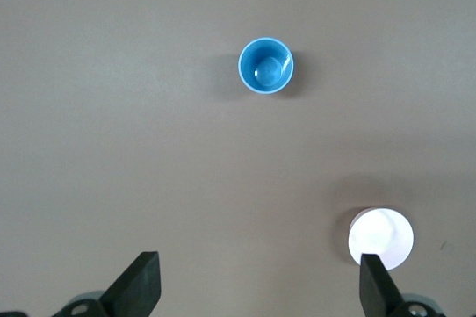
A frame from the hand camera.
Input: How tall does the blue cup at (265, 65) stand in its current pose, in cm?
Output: ~6.4 cm.
